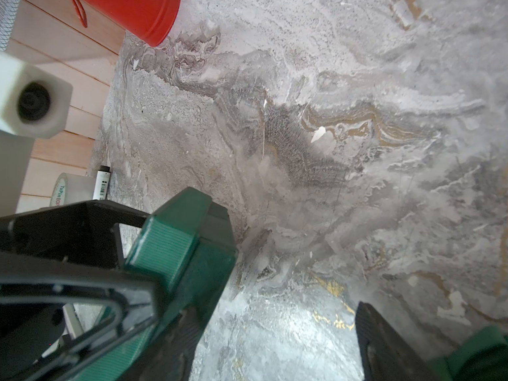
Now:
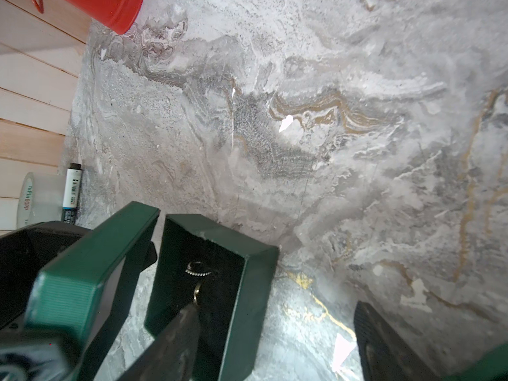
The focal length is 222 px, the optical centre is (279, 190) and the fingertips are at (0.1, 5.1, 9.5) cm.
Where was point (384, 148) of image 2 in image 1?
[420, 161]
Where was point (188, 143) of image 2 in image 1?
[218, 150]
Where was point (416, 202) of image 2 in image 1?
[453, 215]
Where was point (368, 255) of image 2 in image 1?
[403, 265]
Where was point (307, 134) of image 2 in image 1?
[340, 145]
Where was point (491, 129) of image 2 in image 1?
out of view
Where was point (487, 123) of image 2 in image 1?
out of view
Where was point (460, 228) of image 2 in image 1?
[501, 243]
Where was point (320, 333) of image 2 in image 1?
[351, 341]
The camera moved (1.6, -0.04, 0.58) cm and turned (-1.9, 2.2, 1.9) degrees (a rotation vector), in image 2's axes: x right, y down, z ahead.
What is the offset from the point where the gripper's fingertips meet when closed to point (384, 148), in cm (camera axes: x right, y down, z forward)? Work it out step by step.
In image 1: (420, 161)
Lens distortion: small
With the camera's turn undone = (420, 161) rotated by (1.9, -2.2, -1.9) degrees = (408, 150)
Parallax in x = 408 − 384 = 24 px
Pixels from centre = 408 − 279 = 129 px
Depth = (focal length × move right − pixels from centre × move ahead) ÷ parallax = (222 × 1.6 − 129 × 0.58) ÷ 24 = (355.2 − 74.82) ÷ 24 = 280.38 ÷ 24 = 11.7 cm
Right of the camera = (x − centre x) × depth ÷ focal length = (384 − 279) × 11.7 ÷ 222 = 5.5 cm
Down from the camera = (y − centre y) × depth ÷ focal length = (148 − 190) × 11.7 ÷ 222 = -2.2 cm
Offset = (right, down, depth) − fingertips = (5.5, -2.2, 11.7) − (0.1, 5.1, 9.5) = (5.4, -7.3, 2.2) cm
Would closing now pinch that exact spot? no
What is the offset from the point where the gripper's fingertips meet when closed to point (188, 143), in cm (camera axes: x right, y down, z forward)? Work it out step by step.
In image 1: (218, 150)
Lens distortion: small
With the camera's turn undone = (218, 150) rotated by (1.9, -2.2, -1.9) degrees = (207, 144)
Parallax in x = 207 − 188 = 19 px
Pixels from centre = 207 − 279 = -72 px
Depth = (focal length × move right − pixels from centre × move ahead) ÷ parallax = (222 × 1.6 − (-72) × 0.58) ÷ 19 = (355.2 − (-41.76)) ÷ 19 = 396.96 ÷ 19 = 20.9 cm
Right of the camera ≈ -8.6 cm
Down from the camera ≈ -4.1 cm
Offset = (right, down, depth) − fingertips = (-8.6, -4.1, 20.9) − (0.1, 5.1, 9.5) = (-8.7, -9.2, 11.4) cm
Would closing now pinch that exact spot? no
